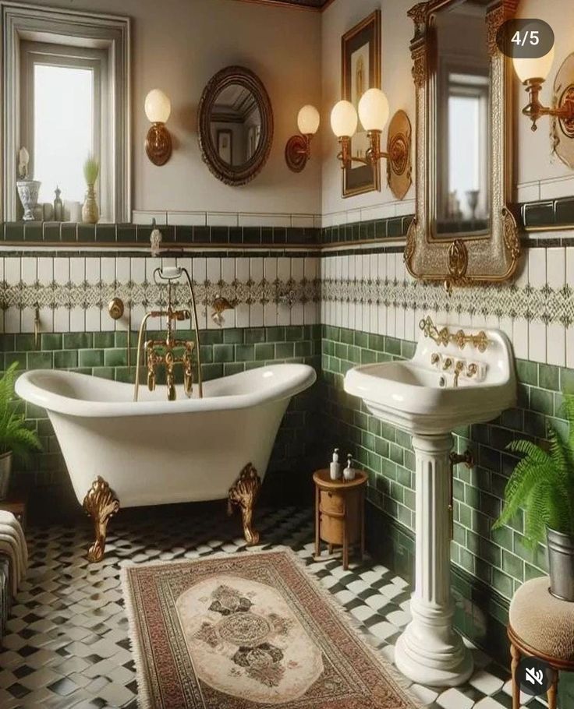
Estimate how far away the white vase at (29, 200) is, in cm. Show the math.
Endpoints: (28, 179), (28, 220)
Physical size ≈ 22.0 cm
Size in pixels = 220 - 179 = 41 px
Focal length ≈ 740 px
Distance from the camera = focal length · physical size / size in pixels = 740 · 22.0 / 41 = 397.1 cm
